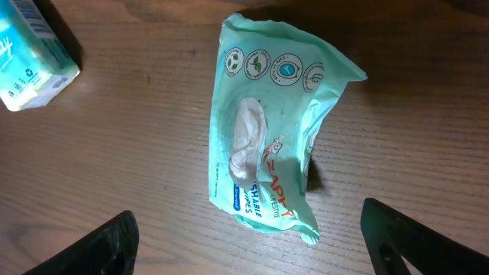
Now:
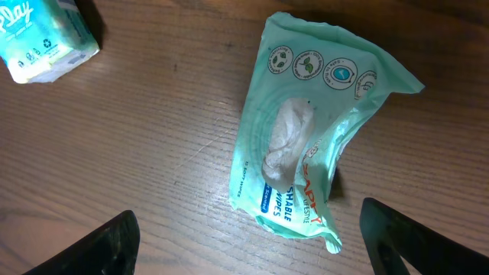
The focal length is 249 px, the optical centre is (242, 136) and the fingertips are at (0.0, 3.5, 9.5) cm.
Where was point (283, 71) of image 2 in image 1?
[236, 73]
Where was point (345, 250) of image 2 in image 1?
[333, 240]
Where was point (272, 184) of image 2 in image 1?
[239, 183]
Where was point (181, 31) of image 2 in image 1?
[149, 44]
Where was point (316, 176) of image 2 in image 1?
[288, 170]
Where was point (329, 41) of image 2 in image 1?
[277, 38]
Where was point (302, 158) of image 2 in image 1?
[263, 155]
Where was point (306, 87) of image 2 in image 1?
[256, 86]
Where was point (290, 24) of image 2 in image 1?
[242, 24]
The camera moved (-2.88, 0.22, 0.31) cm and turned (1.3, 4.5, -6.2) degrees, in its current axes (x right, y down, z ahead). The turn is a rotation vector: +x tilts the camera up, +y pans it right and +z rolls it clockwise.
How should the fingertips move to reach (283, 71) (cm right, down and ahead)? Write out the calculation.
In image 1: (236, 73)
Lens distortion: small
With the camera's turn undone = (236, 73) rotated by (-1.3, -4.5, 6.2) degrees = (223, 77)
Disparity in x = 223 − 283 = -60 px
Pixels from centre = 223 − 242 = -19 px
Depth = (focal length × move right − pixels from centre × move ahead) ÷ disparity = (249 × (-2.88) − (-19) × 0.31) ÷ (-60) = (-717.12 − (-5.89)) ÷ (-60) = -711.23 ÷ (-60) = 11.9 cm
Right of the camera = (x − centre x) × depth ÷ focal length = (283 − 242) × 11.9 ÷ 249 = 2.0 cm
Down from the camera = (y − centre y) × depth ÷ focal length = (71 − 136) × 11.9 ÷ 249 = -3.1 cm
From the fingertips = (right, down, depth) − fingertips = (2.0, -3.1, 11.9) − (0.0, 3.5, 9.5) = (2.0, -6.6, 2.4) cm
Between the fingers? no
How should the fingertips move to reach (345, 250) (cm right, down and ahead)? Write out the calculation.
In image 1: (333, 240)
Lens distortion: small
With the camera's turn undone = (333, 240) rotated by (-1.3, -4.5, 6.2) degrees = (300, 252)
Disparity in x = 300 − 345 = -45 px
Pixels from centre = 300 − 242 = 58 px
Depth = (focal length × move right − pixels from centre × move ahead) ÷ disparity = (249 × (-2.88) − 58 × 0.31) ÷ (-45) = (-717.12 − 17.98) ÷ (-45) = -735.1 ÷ (-45) = 16.3 cm
Right of the camera = (x − centre x) × depth ÷ focal length = (345 − 242) × 16.3 ÷ 249 = 6.7 cm
Down from the camera = (y − centre y) × depth ÷ focal length = (250 − 136) × 16.3 ÷ 249 = 7.5 cm
From the fingertips = (right, down, depth) − fingertips = (6.7, 7.5, 16.3) − (0.0, 3.5, 9.5) = (6.7, 4.0, 6.8) cm
Between the fingers? no
